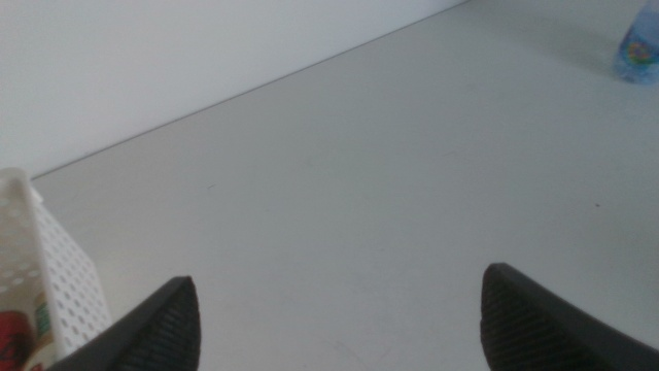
Q: The red can: left or right of the hand?
A: left
Q: Along the gripper's pointing direction, how far is the fingertip plane from the red can (meters)?
A: 0.248 m
